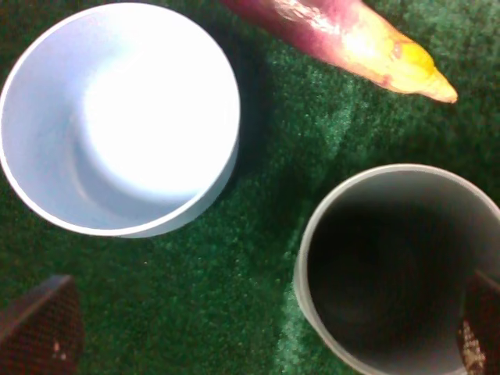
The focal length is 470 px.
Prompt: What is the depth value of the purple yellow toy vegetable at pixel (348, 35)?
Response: 24.4 cm

